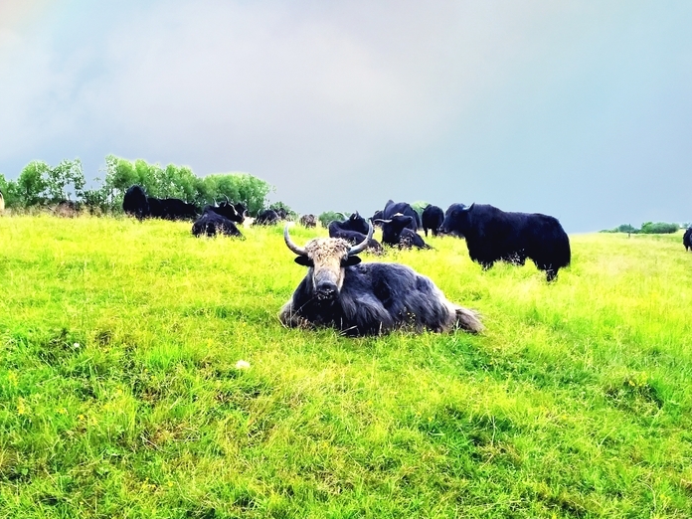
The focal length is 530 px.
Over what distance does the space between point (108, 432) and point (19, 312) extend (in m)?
2.97

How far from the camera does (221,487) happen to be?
12.7 ft

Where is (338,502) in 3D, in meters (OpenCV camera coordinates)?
(-0.06, 1.80, 3.96)

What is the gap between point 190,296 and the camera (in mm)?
8028

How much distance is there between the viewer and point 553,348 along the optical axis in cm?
750

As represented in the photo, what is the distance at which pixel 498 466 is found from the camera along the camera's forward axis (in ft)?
15.4

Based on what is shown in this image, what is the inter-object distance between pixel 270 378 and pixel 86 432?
179 cm

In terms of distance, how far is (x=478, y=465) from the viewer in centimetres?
468

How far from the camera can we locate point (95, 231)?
1496cm

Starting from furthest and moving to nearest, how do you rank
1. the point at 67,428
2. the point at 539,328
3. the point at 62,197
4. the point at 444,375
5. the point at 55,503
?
1. the point at 62,197
2. the point at 539,328
3. the point at 444,375
4. the point at 67,428
5. the point at 55,503

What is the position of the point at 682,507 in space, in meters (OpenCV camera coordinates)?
(2.76, 2.04, 4.56)

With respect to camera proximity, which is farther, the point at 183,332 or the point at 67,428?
the point at 183,332

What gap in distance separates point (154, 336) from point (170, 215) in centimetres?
2220

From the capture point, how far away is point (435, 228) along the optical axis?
3517 cm

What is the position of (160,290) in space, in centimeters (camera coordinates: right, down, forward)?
(-293, 50, 822)

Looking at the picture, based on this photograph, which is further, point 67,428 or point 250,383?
point 250,383

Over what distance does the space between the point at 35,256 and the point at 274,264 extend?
4.68 meters

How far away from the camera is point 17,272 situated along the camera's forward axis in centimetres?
840

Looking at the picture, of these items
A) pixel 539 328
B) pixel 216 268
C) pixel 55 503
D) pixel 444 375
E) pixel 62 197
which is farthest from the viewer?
pixel 62 197

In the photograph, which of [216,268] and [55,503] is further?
[216,268]

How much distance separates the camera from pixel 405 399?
18.1ft

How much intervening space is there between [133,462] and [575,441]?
4000mm

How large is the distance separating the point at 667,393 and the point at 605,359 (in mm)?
925
